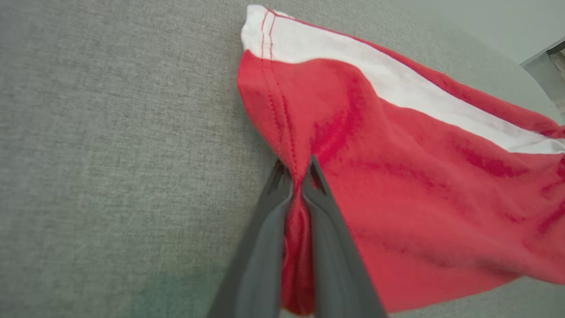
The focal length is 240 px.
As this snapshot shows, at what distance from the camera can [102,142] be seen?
0.313 feet

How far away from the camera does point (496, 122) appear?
0.207 m

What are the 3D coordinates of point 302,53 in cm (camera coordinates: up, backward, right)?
(6.5, -14.1, 1.2)

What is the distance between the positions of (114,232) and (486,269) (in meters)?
0.209

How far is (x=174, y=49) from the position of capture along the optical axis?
0.121 m

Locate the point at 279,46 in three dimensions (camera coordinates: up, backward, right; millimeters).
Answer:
(66, -135, -2)

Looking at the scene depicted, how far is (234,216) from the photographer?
0.347 ft

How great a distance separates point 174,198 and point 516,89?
44.9cm

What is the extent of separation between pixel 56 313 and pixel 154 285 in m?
0.030

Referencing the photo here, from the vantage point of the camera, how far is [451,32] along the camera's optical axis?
0.297 m

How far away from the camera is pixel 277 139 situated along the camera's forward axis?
102 millimetres

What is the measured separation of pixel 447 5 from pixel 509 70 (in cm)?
44.6

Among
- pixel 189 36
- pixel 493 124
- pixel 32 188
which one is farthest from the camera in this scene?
pixel 493 124

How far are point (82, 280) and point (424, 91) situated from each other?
0.233 meters

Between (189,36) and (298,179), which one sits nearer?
(298,179)

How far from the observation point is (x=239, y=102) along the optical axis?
0.408 ft

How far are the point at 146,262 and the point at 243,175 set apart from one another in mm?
51

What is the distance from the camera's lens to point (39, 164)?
3.37 inches

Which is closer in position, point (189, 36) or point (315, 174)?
point (315, 174)

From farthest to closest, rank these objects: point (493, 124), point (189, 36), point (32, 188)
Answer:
point (493, 124) → point (189, 36) → point (32, 188)

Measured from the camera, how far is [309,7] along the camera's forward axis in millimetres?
181

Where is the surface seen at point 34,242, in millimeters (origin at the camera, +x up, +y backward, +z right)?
(-29, -79, -85)

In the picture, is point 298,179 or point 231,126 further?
point 231,126
